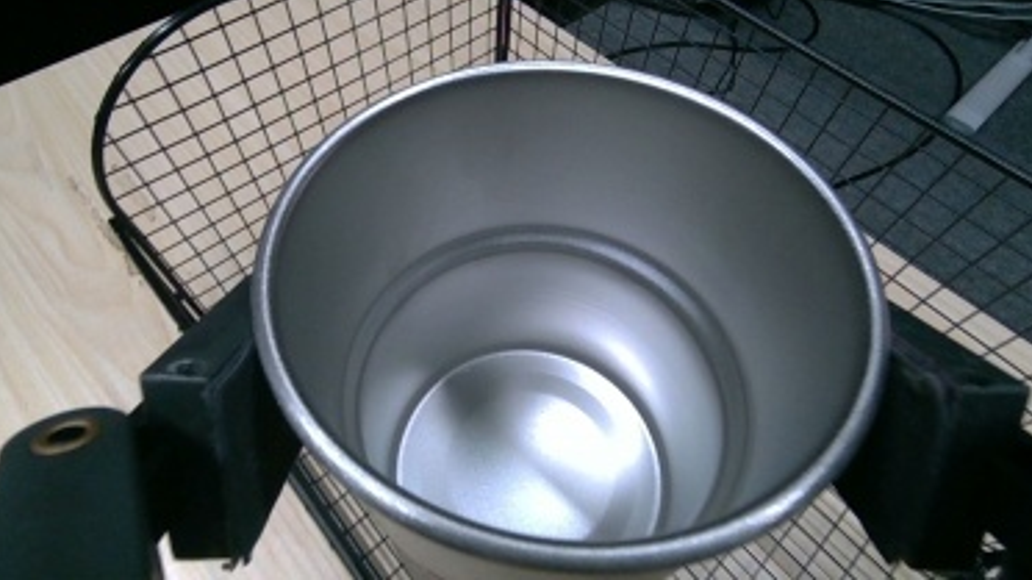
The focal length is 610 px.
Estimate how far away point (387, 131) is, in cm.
8.4
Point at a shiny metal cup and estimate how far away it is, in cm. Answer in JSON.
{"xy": [570, 303], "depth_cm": 11.3}
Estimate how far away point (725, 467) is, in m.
0.088
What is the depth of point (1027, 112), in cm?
134.0
